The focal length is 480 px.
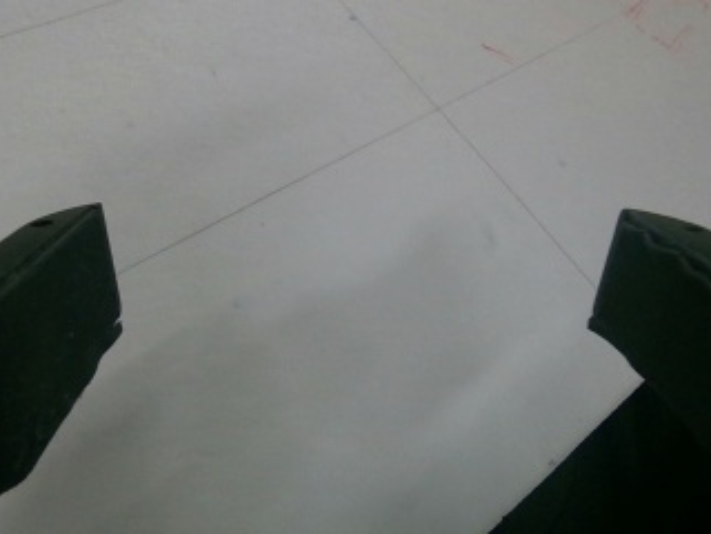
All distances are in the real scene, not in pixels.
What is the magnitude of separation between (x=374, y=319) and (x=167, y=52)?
0.11m

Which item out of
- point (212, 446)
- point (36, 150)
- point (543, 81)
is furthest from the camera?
point (543, 81)

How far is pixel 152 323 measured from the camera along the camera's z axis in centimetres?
12.3

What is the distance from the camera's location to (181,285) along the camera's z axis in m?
0.13

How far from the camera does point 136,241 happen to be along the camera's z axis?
0.13 m

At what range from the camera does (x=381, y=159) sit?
0.522 ft

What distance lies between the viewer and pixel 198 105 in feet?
0.50

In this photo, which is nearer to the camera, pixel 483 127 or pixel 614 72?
pixel 483 127

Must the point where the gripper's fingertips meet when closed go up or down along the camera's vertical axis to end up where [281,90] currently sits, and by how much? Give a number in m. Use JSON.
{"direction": "up", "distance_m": 0.055}

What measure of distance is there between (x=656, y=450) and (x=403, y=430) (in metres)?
0.07

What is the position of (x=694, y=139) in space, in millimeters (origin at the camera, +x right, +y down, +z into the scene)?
(132, -50, 195)

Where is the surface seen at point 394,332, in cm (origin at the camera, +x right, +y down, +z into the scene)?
(1.1, 1.8, 13.6)

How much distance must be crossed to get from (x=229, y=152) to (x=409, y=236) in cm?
6.2

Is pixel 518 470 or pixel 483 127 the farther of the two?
pixel 483 127

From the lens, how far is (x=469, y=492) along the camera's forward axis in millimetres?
123

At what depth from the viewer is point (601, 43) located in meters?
0.21

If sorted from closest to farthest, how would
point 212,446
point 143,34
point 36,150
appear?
point 212,446 → point 36,150 → point 143,34

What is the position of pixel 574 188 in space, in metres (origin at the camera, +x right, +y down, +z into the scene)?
(0.076, -0.027, 0.172)

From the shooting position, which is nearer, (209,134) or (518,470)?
(518,470)

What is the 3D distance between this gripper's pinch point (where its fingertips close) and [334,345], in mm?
35

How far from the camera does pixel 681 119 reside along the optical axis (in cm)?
19.8

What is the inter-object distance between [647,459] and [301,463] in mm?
96

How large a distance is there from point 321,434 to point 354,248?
0.177 ft

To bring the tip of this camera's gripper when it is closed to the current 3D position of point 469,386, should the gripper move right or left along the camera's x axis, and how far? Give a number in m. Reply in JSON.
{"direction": "right", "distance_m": 0.033}

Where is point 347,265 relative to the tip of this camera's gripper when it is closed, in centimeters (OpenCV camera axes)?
(-0.1, 0.4, 3.4)

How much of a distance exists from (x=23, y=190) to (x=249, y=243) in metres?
0.07

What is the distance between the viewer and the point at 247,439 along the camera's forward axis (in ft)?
0.38
